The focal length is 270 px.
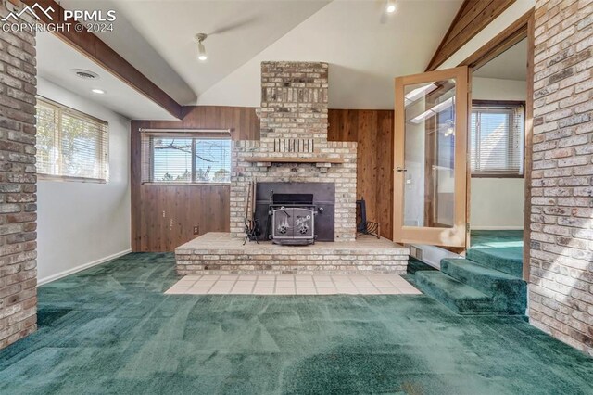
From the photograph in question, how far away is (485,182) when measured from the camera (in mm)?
4562

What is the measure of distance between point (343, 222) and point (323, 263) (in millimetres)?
774

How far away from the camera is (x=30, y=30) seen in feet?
6.18

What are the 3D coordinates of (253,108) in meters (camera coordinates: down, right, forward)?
(-1.56, -0.75, 4.79)

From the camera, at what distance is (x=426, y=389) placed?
1415mm

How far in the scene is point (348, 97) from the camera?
182 inches

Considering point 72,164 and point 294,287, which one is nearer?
point 294,287

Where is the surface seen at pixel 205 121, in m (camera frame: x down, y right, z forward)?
(-1.31, -1.58, 4.75)

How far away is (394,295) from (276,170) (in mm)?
2204

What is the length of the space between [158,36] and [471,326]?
3972mm

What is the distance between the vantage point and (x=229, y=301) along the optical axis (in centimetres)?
255

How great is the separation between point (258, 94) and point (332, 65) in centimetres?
128

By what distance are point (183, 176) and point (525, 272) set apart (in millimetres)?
4726

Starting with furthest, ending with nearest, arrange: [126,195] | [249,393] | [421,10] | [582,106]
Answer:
[126,195] → [421,10] → [582,106] → [249,393]

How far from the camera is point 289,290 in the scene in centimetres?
285

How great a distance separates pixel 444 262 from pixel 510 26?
2.36 meters

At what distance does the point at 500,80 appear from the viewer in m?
4.51

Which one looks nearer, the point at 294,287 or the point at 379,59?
the point at 294,287

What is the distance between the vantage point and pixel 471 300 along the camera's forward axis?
2.32 metres

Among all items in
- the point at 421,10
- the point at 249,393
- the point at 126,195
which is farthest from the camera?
the point at 126,195

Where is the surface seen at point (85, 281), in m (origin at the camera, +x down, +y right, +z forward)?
(0.96, -2.42, 3.14)

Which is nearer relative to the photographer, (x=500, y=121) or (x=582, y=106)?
(x=582, y=106)

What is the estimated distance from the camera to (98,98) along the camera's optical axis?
3730 mm
